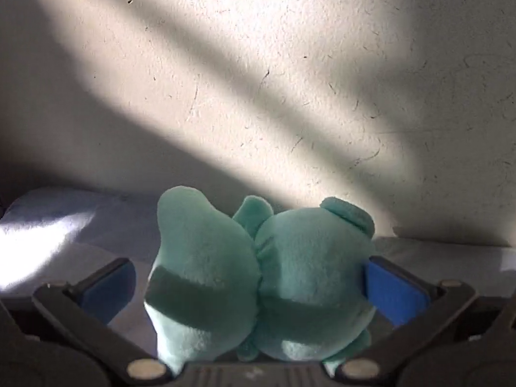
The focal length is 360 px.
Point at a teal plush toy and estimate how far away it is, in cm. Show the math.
Pixel: (264, 280)
Opposite edges: (149, 279), (363, 280)
Span in the image = √((363 − 149)² + (280 − 279)²) = 214 px
True span ≈ 6.6 cm
Distance = focal length × true span ÷ span in the image = 360 × 6.6 ÷ 214 = 11.1 cm
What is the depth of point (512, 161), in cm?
13.7
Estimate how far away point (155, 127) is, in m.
0.22
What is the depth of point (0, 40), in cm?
22.9
